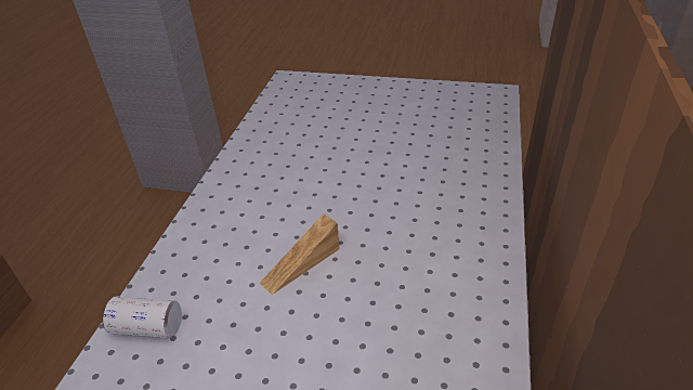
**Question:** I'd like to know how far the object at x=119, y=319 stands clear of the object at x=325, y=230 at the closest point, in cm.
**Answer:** 15.6

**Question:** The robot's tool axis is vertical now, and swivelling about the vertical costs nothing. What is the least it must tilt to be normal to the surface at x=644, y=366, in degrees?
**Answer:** 90

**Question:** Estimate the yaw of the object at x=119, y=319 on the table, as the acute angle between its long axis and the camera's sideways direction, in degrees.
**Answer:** 7

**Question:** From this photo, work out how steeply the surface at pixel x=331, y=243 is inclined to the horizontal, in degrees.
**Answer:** 90

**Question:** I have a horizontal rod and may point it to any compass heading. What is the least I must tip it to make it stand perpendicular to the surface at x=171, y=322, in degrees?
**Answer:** 2

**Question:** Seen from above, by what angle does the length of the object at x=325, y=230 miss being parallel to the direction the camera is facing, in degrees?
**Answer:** 50

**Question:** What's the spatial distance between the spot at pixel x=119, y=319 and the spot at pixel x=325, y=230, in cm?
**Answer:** 41.0

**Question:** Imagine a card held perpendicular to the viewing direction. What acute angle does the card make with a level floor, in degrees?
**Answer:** 50

